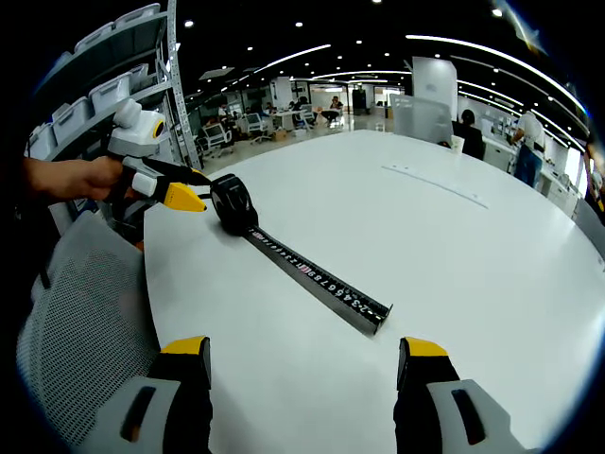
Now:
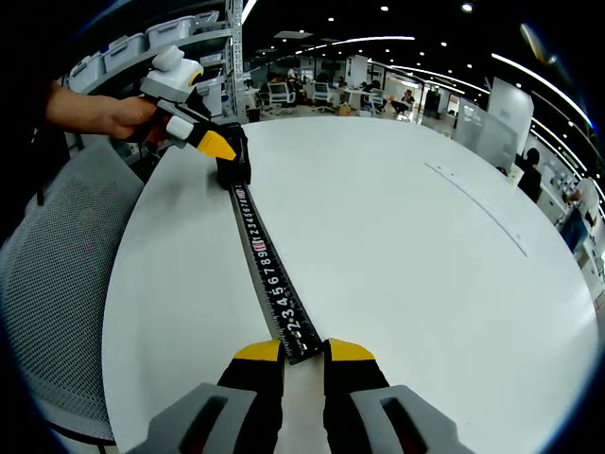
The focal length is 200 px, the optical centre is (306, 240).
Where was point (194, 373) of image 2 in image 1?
[306, 382]
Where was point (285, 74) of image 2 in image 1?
[216, 114]
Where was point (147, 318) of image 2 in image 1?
[232, 364]
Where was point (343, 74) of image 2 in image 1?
[270, 99]
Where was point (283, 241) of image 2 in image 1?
[315, 260]
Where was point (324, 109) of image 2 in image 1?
[261, 139]
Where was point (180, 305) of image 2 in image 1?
[260, 338]
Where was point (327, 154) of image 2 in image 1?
[303, 183]
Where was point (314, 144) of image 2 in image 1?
[287, 177]
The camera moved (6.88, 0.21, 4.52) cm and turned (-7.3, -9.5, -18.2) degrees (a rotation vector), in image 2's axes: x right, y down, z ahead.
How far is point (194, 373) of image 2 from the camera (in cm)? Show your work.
Same point in image 1: (306, 382)
Lens distortion: too large to triangulate
Depth ~ 10.2 cm
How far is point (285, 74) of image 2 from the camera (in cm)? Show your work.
Same point in image 1: (216, 114)
Lens distortion: too large to triangulate
Depth ~ 364.2 cm
